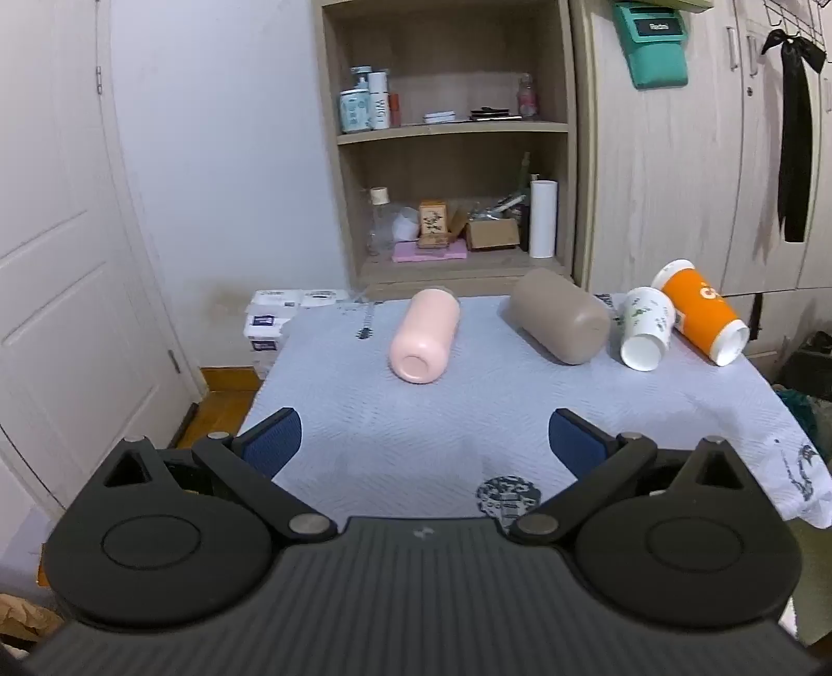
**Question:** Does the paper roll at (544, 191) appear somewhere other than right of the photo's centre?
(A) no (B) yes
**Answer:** A

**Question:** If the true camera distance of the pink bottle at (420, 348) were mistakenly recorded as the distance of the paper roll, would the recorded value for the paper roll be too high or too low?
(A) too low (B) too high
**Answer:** A

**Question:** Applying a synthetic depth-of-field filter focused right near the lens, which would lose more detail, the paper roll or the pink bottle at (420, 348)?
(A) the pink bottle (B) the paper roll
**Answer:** B

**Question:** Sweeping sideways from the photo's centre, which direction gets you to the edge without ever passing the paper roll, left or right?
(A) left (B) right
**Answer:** A

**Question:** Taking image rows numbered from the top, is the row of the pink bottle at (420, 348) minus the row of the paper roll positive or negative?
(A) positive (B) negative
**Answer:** A

